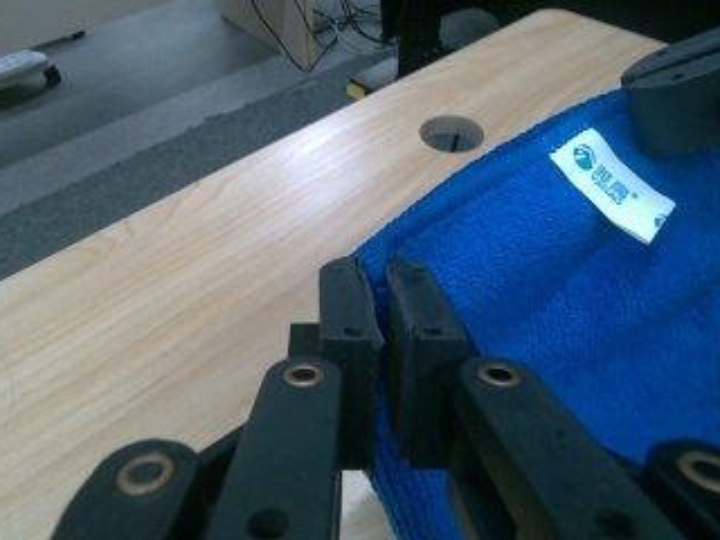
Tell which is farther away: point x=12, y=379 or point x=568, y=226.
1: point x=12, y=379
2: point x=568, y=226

1

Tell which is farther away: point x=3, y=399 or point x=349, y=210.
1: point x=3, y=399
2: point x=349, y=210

2

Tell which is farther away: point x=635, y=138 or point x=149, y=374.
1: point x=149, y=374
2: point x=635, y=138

1

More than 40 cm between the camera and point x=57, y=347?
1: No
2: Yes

1

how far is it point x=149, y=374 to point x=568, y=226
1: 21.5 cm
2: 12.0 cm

1

